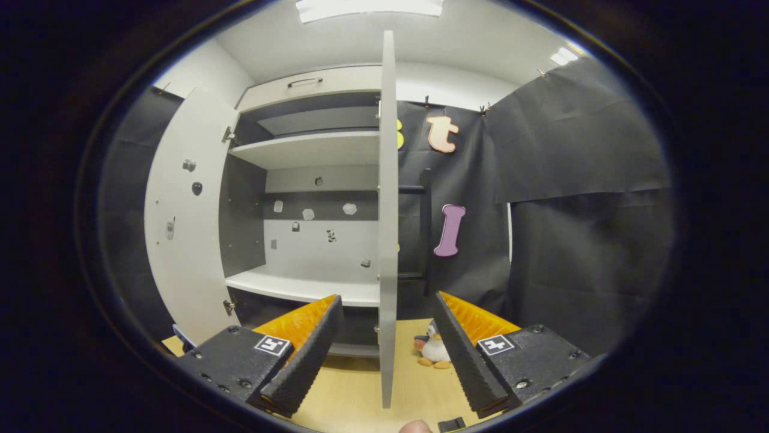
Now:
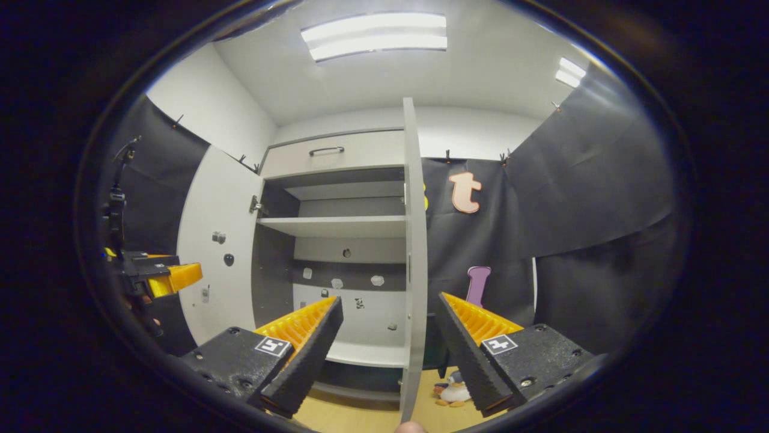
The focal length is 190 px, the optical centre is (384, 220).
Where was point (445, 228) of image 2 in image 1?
[420, 165]
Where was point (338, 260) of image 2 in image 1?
[310, 189]
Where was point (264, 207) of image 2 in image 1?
[237, 137]
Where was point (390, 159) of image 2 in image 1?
[366, 85]
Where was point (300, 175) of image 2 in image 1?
[276, 104]
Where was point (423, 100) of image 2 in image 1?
[408, 56]
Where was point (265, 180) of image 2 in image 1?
[241, 113]
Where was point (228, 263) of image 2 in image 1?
[196, 192]
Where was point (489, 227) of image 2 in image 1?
[465, 168]
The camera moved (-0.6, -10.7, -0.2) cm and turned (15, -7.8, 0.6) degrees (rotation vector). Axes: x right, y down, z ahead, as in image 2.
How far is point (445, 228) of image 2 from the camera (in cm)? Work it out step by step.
Same point in image 1: (420, 165)
Lens distortion: too large to triangulate
Depth ≈ 89.8 cm
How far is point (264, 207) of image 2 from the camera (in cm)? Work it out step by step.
Same point in image 1: (237, 137)
Lens distortion: too large to triangulate
Depth ≈ 50.2 cm
